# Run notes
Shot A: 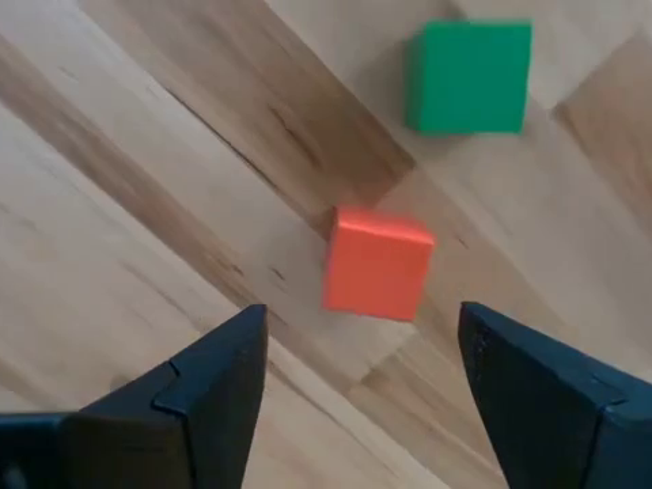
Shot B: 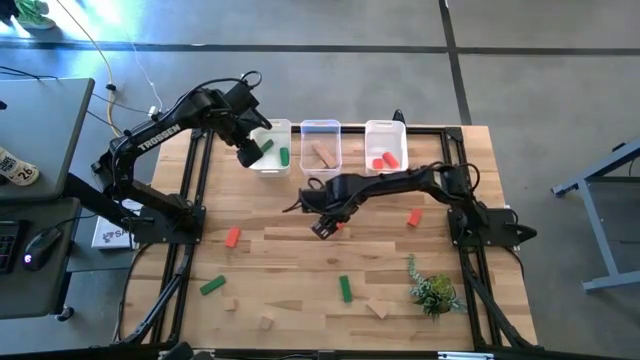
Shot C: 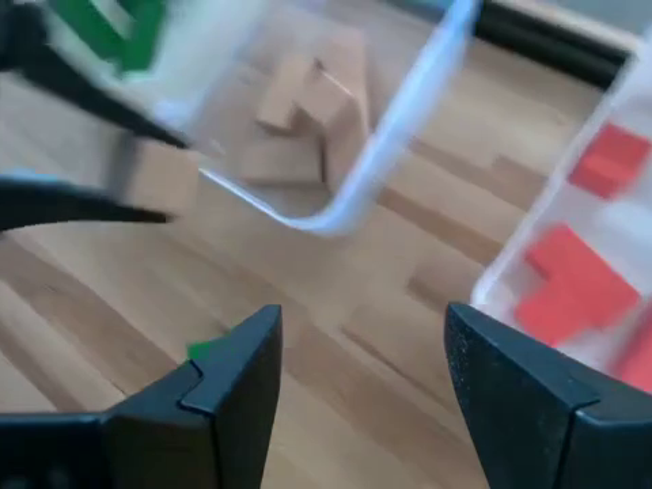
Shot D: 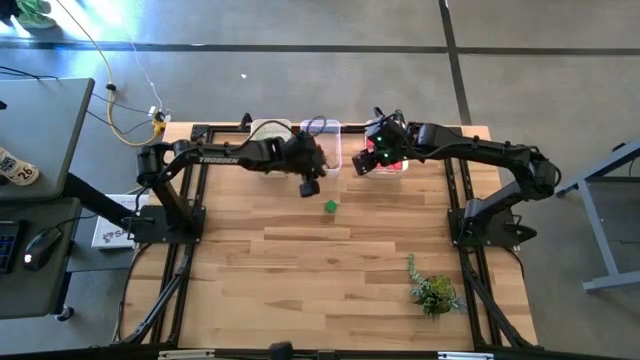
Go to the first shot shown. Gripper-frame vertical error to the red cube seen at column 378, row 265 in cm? 0.1 cm up
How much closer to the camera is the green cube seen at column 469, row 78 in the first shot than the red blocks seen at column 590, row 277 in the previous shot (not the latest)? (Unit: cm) 12.9 cm
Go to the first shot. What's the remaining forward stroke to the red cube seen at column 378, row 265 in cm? about 3.2 cm
